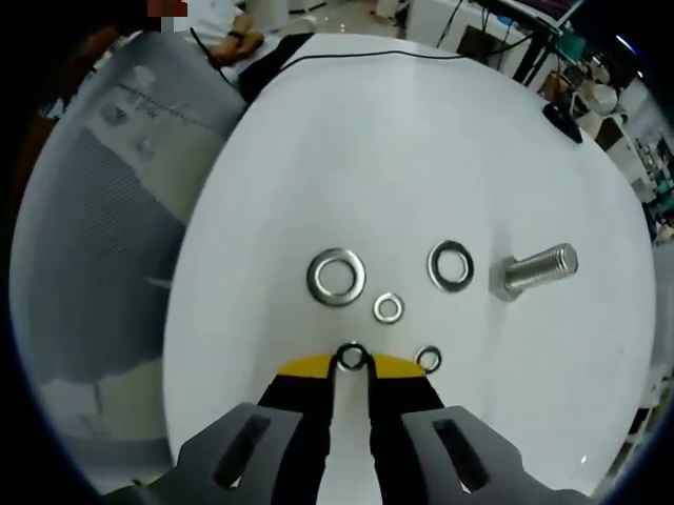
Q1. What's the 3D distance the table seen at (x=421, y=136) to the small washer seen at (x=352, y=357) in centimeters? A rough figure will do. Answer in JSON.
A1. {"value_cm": 18}

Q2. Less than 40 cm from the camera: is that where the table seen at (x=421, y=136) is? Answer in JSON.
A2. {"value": true}

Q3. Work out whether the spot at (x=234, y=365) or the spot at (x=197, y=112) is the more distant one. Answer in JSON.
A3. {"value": "spot at (x=197, y=112)"}

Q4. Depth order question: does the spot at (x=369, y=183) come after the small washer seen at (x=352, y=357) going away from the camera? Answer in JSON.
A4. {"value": true}

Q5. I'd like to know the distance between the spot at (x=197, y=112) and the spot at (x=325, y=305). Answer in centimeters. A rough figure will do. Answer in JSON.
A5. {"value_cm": 22}

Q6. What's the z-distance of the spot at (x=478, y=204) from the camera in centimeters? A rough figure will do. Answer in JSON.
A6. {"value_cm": 15}

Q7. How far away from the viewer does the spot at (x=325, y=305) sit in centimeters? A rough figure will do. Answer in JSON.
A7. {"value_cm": 13}

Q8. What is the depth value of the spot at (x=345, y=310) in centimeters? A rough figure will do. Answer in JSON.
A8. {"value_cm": 13}

